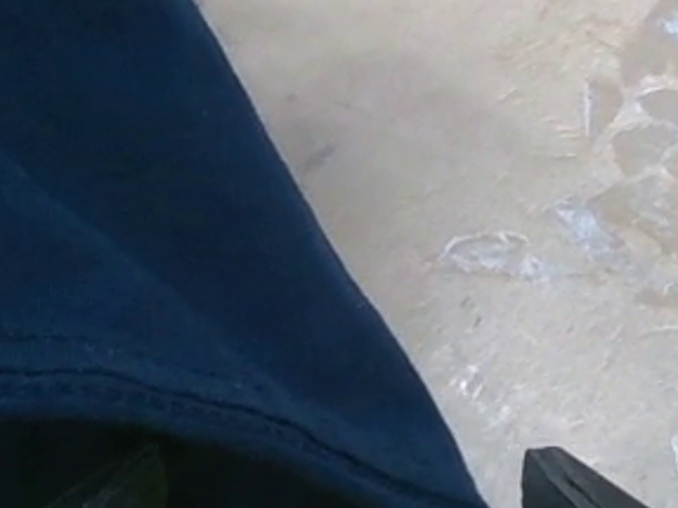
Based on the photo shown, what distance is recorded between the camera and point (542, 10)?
0.295 metres

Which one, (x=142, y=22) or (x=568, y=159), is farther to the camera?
(x=568, y=159)

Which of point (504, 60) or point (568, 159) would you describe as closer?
point (568, 159)

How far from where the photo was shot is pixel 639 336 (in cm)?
22.2

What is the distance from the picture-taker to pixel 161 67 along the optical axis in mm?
132

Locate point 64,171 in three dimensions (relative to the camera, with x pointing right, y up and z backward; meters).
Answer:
(-0.034, 0.010, -0.126)

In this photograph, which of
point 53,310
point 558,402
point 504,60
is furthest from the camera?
point 504,60

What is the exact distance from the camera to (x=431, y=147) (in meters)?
0.275

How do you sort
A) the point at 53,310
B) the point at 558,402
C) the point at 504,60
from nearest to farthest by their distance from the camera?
the point at 53,310 < the point at 558,402 < the point at 504,60

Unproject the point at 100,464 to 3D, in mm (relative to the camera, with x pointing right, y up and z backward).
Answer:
(-32, -28, -139)

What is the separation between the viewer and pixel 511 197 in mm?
257

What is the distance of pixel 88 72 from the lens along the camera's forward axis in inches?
4.98

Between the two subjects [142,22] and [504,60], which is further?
[504,60]

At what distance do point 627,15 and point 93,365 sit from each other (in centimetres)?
21.5

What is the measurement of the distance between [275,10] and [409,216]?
106mm

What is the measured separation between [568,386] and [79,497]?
5.14 inches

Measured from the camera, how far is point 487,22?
29.9 centimetres

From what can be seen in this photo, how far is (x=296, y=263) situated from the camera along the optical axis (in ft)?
0.485

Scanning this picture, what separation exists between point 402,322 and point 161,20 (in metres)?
0.127

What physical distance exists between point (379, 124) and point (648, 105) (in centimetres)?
7.3

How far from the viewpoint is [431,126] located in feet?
0.919

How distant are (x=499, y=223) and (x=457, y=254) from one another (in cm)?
1.3

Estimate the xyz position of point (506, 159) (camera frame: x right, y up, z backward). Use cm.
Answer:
(4.4, 2.5, -26.4)
